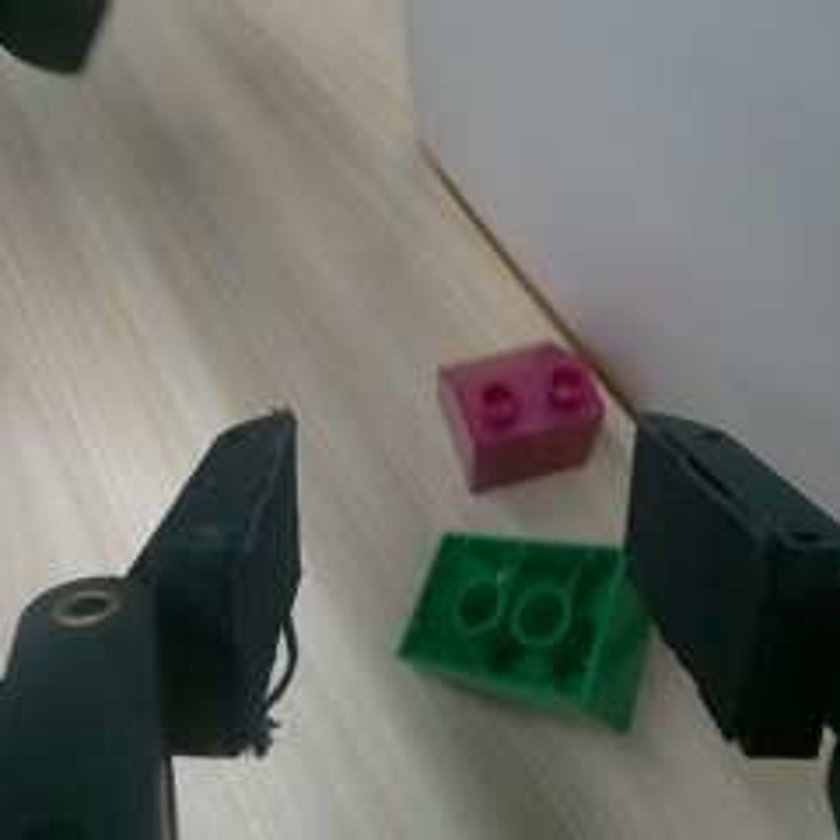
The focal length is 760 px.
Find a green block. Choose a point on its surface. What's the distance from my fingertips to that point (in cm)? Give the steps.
Where the fingertips would meet: at (457, 463), depth ≈ 11.2 cm
Green block: at (530, 624), depth ≈ 15.8 cm
Ahead = object depth − fingertip depth = 15.8 − 11.2 = 4.6 cm
Right of the fingertips ≈ 1.9 cm
Down from the fingertips ≈ 3.6 cm
Straight-line distance = √(ahead² + right² + down²) = √(4.6² + 1.9² + 3.6²) = 6.1 cm
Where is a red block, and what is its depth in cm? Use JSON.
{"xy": [519, 397], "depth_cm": 17.1}
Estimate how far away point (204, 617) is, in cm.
7.0
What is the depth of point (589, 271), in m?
0.180
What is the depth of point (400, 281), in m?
0.229
